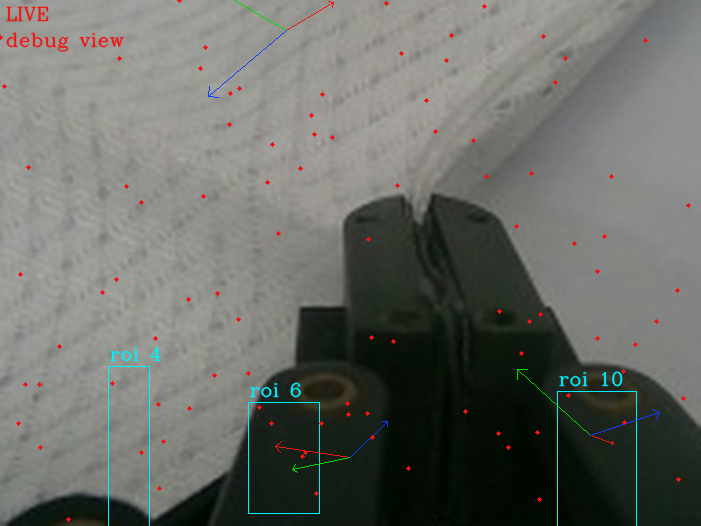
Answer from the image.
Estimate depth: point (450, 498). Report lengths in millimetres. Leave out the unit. 81
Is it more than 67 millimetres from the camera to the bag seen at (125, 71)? Yep
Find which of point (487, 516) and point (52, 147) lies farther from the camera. point (52, 147)
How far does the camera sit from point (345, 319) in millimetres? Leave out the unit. 90
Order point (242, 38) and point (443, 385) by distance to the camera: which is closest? point (443, 385)
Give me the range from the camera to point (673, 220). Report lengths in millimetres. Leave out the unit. 129
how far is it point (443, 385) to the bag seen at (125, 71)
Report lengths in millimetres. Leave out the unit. 92
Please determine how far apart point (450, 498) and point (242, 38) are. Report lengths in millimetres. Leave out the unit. 98
